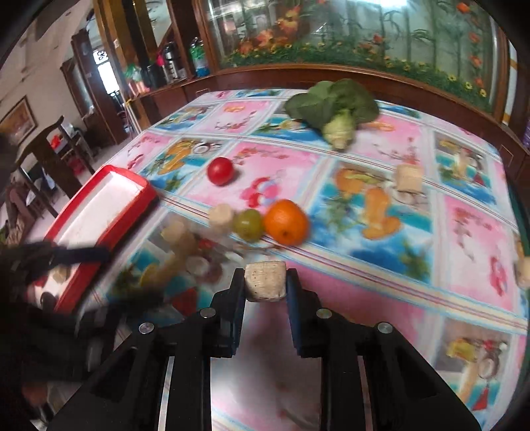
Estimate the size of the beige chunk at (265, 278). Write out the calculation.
Physical span ≈ 2.2 cm
Opposite edges: (265, 261), (265, 301)
Span in the image = 301 - 261 = 40 px
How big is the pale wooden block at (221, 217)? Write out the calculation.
Physical span ≈ 2.7 cm
Opposite edges: (221, 203), (221, 234)
Span in the image = 234 - 203 = 31 px
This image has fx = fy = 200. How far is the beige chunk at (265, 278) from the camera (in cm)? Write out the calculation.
Depth = focal length · physical span / span in the image = 200 · 2.2 / 40 = 11.0 cm
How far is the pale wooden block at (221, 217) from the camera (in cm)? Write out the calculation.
Depth = focal length · physical span / span in the image = 200 · 2.7 / 31 = 17.4 cm
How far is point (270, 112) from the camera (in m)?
0.335
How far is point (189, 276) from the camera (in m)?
0.158
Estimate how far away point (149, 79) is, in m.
1.137
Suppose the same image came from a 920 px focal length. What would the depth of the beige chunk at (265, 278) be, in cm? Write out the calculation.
Depth = focal length · physical span / span in the image = 920 · 2.2 / 40 = 50.6 cm
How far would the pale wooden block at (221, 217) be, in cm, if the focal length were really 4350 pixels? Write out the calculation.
Depth = focal length · physical span / span in the image = 4350 · 2.7 / 31 = 378.9 cm
